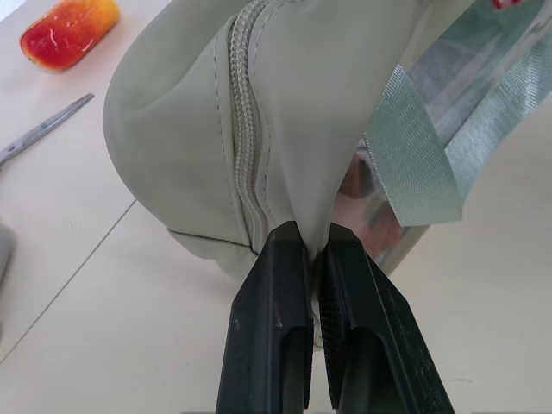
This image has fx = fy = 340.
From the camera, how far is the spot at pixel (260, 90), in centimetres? 8.4 cm.
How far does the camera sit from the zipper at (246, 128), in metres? 0.093 m.
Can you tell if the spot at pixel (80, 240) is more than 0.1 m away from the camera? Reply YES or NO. YES.
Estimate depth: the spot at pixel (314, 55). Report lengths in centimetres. 7.6 cm.
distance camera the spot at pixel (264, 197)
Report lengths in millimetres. 108 mm.
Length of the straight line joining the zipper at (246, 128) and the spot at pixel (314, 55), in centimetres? 2.7 cm.
